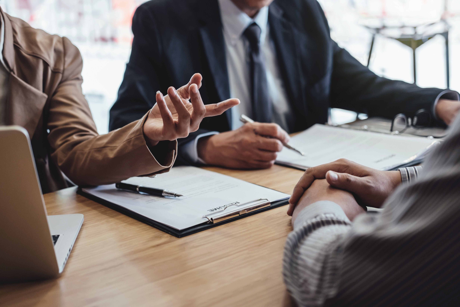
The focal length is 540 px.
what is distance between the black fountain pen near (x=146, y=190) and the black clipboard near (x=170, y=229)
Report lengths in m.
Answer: 0.144 metres or so.
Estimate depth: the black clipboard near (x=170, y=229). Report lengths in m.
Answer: It's about 0.779 metres away.
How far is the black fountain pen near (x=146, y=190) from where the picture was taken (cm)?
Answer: Somewhere near 90.3 centimetres.
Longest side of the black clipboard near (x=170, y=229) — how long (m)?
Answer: I'd guess 0.315 metres.
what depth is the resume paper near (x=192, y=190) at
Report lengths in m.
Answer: About 0.917 metres from the camera.
